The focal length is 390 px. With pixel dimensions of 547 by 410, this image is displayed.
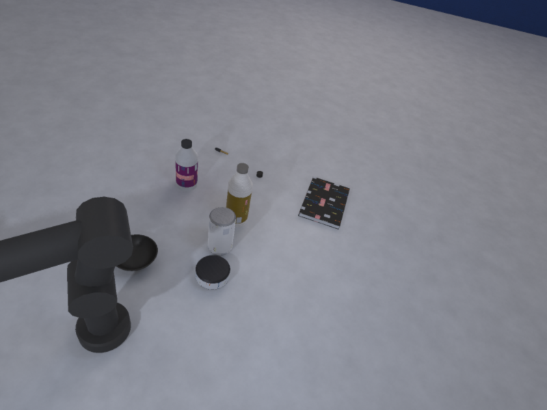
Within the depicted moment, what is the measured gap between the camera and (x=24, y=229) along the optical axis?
983 millimetres

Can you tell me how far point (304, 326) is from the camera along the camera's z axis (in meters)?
0.910

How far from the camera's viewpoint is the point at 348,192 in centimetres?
126.4

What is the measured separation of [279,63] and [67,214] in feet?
4.192

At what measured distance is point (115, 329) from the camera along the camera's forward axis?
0.800 m

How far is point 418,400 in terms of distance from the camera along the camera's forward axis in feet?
2.719

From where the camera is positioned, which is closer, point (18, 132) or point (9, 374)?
point (9, 374)

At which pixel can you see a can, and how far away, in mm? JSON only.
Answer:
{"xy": [221, 230], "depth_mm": 947}

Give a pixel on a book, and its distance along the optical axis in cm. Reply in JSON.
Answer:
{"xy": [325, 203], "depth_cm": 120.8}

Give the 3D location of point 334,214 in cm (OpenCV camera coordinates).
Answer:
(18.7, 3.0, 117.8)

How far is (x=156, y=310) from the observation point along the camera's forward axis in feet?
2.891

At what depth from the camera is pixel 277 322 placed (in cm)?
90.8

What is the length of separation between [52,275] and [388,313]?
0.820 metres

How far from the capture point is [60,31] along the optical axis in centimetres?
179.4

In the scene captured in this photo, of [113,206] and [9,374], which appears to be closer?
[113,206]

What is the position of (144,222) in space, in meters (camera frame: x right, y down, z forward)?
(-0.355, 0.048, 1.060)

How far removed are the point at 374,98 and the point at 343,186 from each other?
0.728 meters

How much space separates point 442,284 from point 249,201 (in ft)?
1.913

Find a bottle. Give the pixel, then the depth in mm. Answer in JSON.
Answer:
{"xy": [186, 167], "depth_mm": 1106}

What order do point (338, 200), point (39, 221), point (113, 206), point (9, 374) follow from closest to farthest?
point (113, 206) < point (9, 374) < point (39, 221) < point (338, 200)
